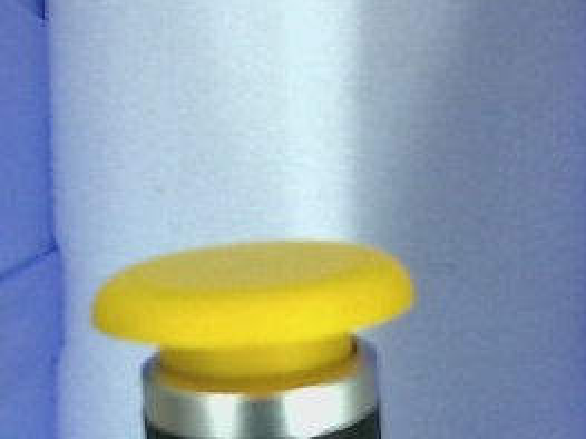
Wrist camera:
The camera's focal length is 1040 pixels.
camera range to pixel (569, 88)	0.33 m
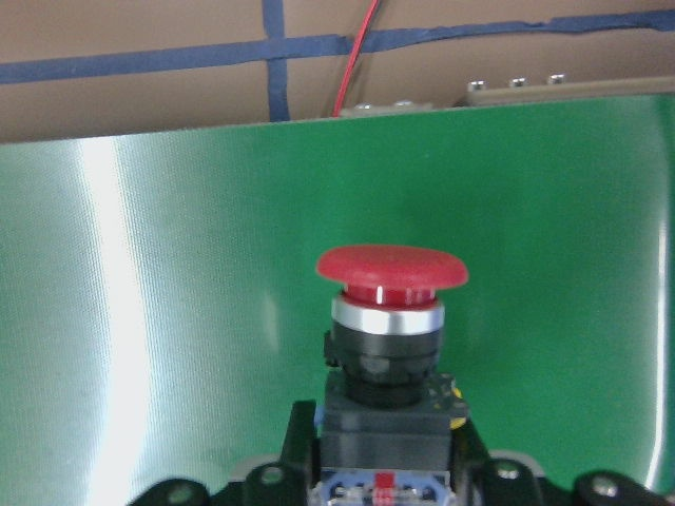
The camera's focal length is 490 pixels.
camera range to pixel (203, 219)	0.18 m
